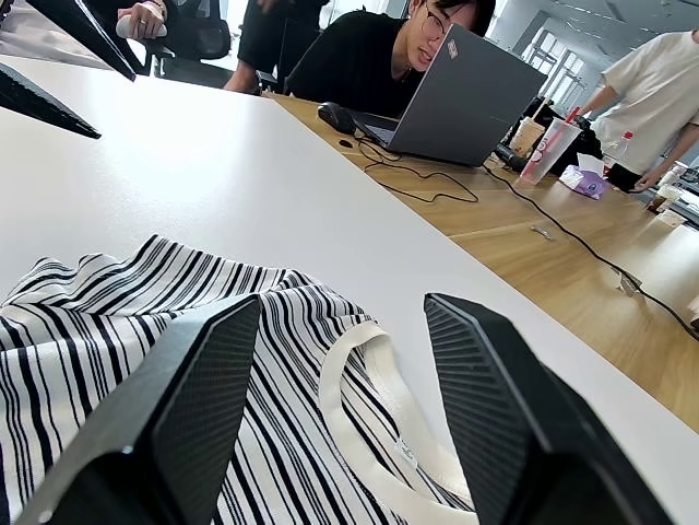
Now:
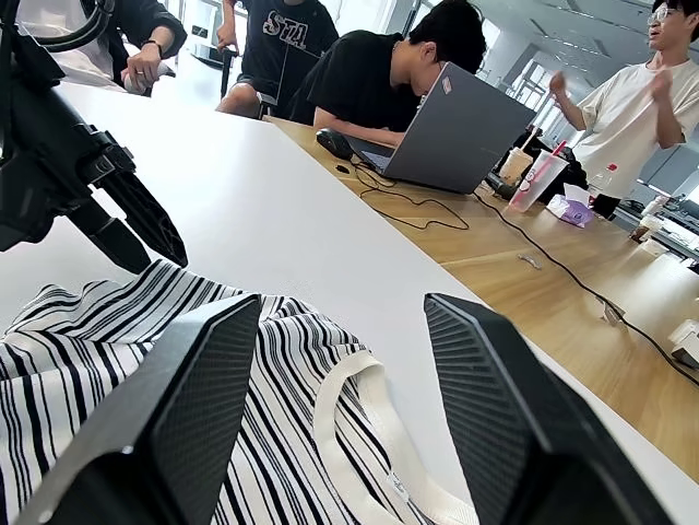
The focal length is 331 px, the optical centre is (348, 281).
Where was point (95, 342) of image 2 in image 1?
[92, 315]
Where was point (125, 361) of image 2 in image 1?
[123, 333]
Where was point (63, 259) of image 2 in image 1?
[60, 236]
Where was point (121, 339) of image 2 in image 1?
[119, 312]
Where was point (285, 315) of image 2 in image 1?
[287, 287]
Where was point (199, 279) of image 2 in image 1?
[197, 253]
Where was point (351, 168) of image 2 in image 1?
[354, 143]
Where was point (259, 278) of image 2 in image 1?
[260, 249]
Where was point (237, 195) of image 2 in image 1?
[237, 170]
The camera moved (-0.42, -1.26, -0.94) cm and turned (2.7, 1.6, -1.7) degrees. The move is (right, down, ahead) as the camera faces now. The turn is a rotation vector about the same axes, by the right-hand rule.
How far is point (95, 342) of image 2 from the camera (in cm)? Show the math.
In image 1: (92, 315)
Lens distortion: small
With the camera's turn undone = (92, 315) rotated by (-2.7, -1.6, 1.7) degrees = (74, 324)
Parallax in x = 74 - 95 = -21 px
Pixels from centre = 74 - 348 = -274 px
Depth = (focal length · move right - pixels from centre · move ahead) / parallax = (331 · (-0.42) - (-274) · (-0.94)) / (-21) = (-139.02 - 257.56) / (-21) = -396.58 / (-21) = 18.9 cm
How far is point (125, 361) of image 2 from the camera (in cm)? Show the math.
In image 1: (123, 333)
Lens distortion: small
With the camera's turn undone = (123, 333) rotated by (-2.7, -1.6, 1.7) degrees = (106, 343)
Parallax in x = 106 - 125 = -19 px
Pixels from centre = 106 - 348 = -242 px
Depth = (focal length · move right - pixels from centre · move ahead) / parallax = (331 · (-0.42) - (-242) · (-0.94)) / (-19) = (-139.02 - 227.48) / (-19) = -366.5 / (-19) = 19.3 cm
